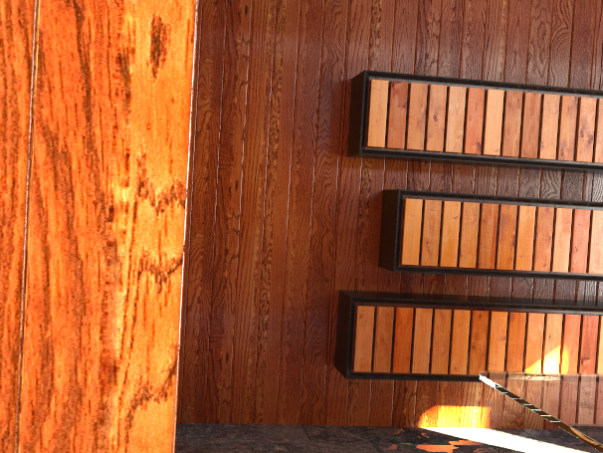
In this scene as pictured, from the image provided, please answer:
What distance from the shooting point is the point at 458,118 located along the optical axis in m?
4.15

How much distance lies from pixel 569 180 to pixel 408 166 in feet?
2.85

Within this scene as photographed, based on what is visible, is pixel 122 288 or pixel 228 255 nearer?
pixel 122 288

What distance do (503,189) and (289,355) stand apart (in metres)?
1.39

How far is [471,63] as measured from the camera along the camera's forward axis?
4484mm

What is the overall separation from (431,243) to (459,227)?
165 millimetres

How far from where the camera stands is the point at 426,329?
13.7ft

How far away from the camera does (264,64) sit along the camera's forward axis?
4334 millimetres

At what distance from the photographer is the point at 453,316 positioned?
4.20 metres

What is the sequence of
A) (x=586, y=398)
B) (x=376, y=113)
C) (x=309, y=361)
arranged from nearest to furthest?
(x=586, y=398)
(x=376, y=113)
(x=309, y=361)

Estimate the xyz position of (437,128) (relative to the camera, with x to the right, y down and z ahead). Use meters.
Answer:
(0.64, -0.46, 4.14)

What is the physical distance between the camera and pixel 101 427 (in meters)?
0.88

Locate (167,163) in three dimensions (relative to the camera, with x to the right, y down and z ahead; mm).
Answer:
(-133, -62, 884)

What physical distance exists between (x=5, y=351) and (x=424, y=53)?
383cm

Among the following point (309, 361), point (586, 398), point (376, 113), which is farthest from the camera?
point (309, 361)

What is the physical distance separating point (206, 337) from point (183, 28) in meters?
3.55

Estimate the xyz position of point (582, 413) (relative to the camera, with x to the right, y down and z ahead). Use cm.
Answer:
(69, 46, 215)

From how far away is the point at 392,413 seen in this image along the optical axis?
14.7 feet

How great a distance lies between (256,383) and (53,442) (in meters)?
3.55

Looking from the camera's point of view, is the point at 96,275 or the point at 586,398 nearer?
the point at 96,275

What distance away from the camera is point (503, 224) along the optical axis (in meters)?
4.21

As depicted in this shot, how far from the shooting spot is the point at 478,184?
451 cm

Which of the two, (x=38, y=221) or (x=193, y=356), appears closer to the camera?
(x=38, y=221)
